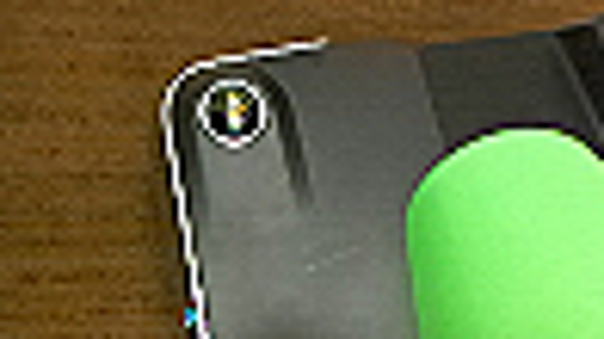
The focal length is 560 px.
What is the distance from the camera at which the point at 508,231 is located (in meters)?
0.139

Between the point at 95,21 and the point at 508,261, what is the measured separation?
582 millimetres

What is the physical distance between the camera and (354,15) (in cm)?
62.4

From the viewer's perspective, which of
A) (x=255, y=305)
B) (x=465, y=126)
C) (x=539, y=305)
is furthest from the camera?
(x=465, y=126)

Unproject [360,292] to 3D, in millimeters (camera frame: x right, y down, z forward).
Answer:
(46, 96, 426)

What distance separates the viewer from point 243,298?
16.35 inches

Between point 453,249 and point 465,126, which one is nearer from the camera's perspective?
point 453,249

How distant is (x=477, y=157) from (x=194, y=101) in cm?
33.5

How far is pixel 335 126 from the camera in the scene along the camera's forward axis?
18.67 inches

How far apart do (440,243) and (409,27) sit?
0.502 meters

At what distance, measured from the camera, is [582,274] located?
4.80 inches

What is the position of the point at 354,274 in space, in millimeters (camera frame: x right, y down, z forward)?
(41, 82, 431)

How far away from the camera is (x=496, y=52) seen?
585 mm

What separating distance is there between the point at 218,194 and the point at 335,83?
14.1 centimetres

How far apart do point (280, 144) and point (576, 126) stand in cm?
30.7

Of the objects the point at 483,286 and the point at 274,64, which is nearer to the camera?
the point at 483,286

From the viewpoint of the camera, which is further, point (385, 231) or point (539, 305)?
point (385, 231)

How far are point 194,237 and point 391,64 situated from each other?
229 millimetres

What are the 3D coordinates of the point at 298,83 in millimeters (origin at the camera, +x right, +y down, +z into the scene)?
(-2, -73, 485)

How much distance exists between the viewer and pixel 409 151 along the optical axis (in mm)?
474

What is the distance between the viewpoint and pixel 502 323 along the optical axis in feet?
0.415

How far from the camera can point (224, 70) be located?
47.6cm

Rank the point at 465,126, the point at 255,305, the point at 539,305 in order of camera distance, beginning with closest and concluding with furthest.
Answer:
the point at 539,305 → the point at 255,305 → the point at 465,126
